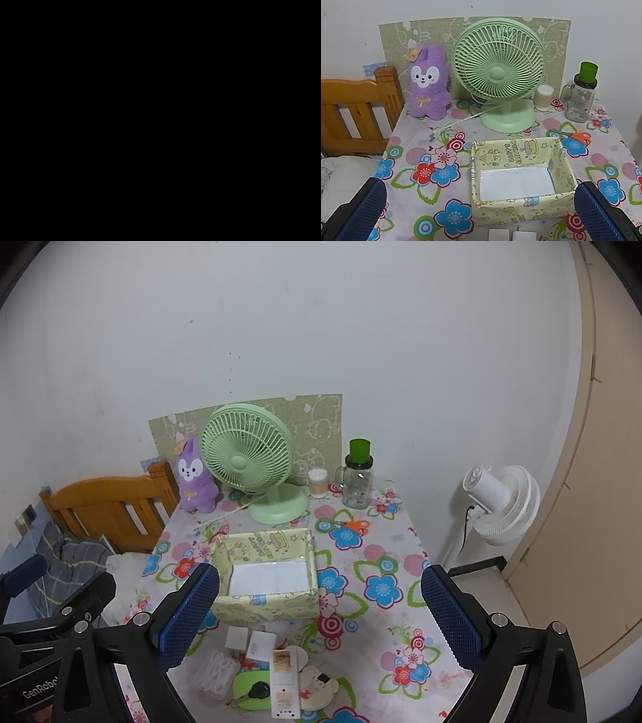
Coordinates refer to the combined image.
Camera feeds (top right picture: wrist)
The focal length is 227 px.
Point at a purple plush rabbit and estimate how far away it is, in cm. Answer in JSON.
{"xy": [427, 87], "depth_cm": 64.8}
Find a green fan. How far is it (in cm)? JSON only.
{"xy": [498, 71], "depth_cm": 48.3}
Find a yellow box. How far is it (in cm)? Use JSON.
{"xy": [520, 181], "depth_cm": 49.8}
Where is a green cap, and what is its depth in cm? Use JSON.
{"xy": [588, 72], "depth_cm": 57.3}
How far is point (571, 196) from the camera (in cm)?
37.2
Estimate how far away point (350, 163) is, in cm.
63.2
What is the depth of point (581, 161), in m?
0.54
